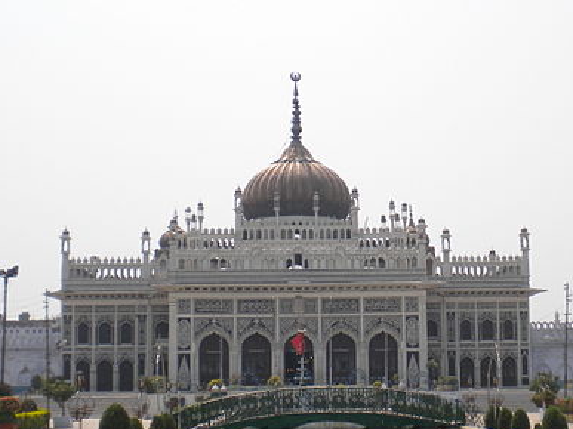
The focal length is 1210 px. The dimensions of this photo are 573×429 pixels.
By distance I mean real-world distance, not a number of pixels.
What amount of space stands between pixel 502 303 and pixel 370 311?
6.64 m

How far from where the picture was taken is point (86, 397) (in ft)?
175

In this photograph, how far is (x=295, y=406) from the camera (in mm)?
35078

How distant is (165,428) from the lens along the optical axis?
30310mm

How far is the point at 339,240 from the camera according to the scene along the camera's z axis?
5719 centimetres

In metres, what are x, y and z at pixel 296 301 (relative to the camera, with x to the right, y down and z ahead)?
(0.48, 3.97, 55.23)

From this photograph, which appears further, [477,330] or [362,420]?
[477,330]

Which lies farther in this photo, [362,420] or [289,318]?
[289,318]

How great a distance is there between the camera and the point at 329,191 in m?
59.8

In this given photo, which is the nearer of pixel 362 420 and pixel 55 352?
pixel 362 420

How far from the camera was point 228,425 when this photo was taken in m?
35.0

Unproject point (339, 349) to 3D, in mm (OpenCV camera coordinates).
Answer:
(2468, 6267, 55675)

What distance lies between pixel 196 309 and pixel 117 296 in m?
4.20

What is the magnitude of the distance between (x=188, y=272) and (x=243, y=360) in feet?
15.7

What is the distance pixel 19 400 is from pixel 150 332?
33.5 feet

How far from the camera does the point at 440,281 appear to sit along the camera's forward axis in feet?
185

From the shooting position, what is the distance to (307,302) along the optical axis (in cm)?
5529

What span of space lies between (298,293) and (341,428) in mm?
18047

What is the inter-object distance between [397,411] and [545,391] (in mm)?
11099

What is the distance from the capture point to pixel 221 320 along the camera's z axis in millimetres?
55376

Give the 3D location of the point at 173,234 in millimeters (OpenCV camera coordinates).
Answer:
(-5265, 943, 56954)
